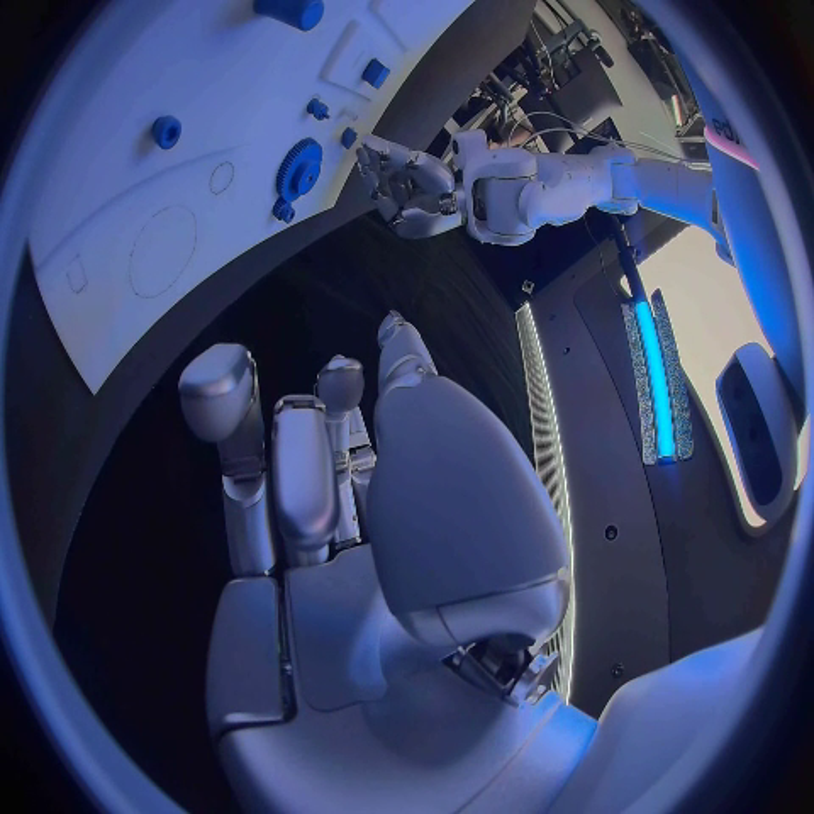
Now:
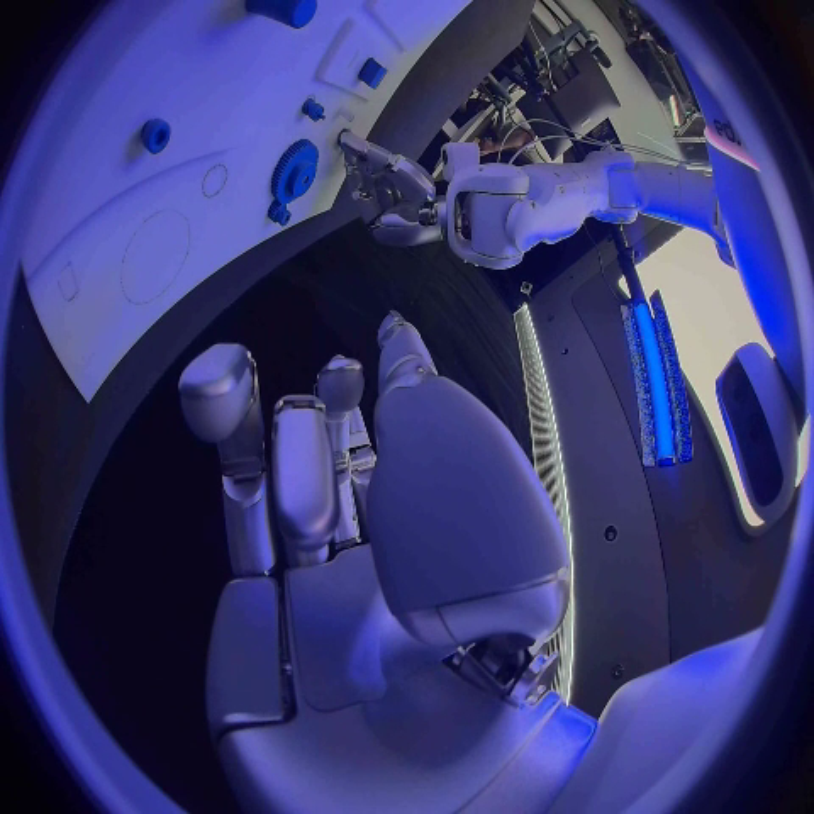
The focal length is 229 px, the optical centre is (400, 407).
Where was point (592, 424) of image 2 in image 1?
[593, 423]
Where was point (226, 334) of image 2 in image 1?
[228, 332]
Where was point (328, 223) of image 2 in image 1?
[331, 220]
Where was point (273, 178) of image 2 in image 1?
[278, 176]
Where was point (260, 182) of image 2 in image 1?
[265, 179]
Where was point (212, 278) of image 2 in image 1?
[217, 275]
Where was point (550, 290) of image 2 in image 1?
[551, 289]
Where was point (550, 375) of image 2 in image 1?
[552, 375]
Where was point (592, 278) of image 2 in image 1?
[594, 277]
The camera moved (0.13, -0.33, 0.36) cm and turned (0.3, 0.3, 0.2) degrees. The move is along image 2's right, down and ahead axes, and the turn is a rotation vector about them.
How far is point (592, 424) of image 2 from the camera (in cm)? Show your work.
In image 1: (593, 423)
Lens distortion: too large to triangulate
Estimated depth ~ 117.1 cm
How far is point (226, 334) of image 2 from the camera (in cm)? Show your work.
In image 1: (228, 332)
Lens distortion: too large to triangulate
Estimated depth ~ 26.5 cm
